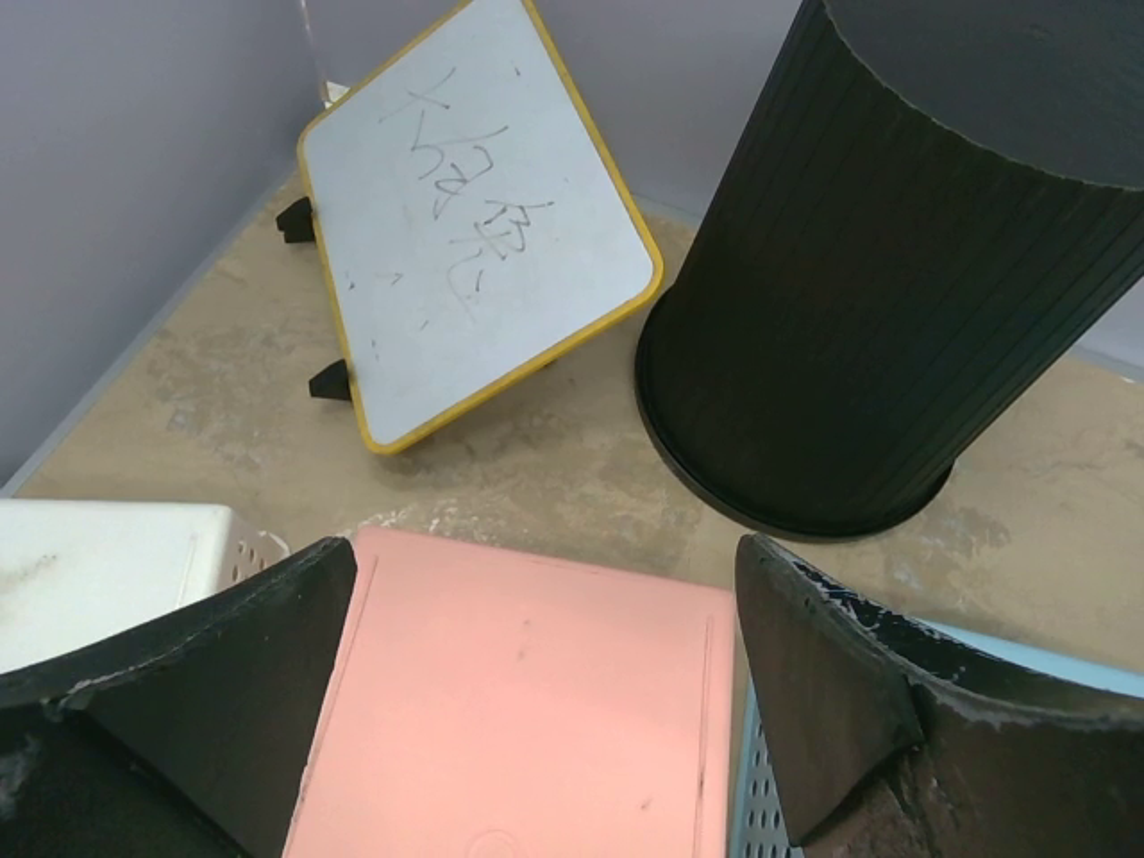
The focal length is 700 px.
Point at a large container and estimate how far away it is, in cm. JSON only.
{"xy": [923, 224], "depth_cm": 26.2}
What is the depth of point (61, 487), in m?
0.42
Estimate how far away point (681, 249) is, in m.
0.57
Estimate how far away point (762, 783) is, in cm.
35.4
